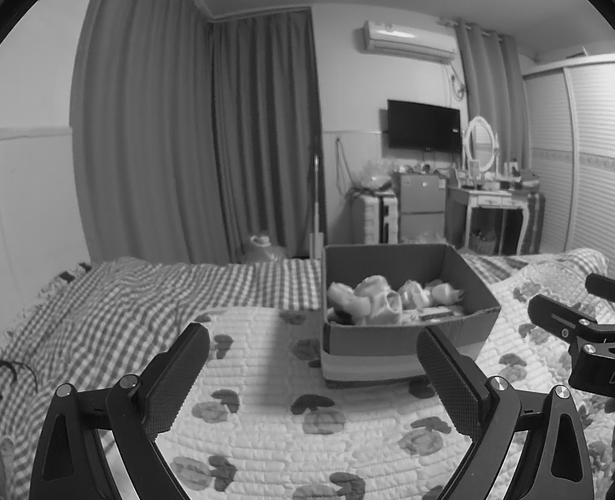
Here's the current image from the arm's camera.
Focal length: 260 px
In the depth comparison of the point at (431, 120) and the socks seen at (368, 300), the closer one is the socks seen at (368, 300).
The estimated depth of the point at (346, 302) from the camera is 33 centimeters.
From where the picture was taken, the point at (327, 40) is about 176 centimeters away.
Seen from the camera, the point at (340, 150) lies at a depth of 204 centimeters.
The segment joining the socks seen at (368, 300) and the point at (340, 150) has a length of 193 centimeters.
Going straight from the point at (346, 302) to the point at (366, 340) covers 11 centimeters.
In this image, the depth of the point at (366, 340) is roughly 23 centimeters.
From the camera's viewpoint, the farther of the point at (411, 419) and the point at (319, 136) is the point at (319, 136).
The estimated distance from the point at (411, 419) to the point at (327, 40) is 255 centimeters.
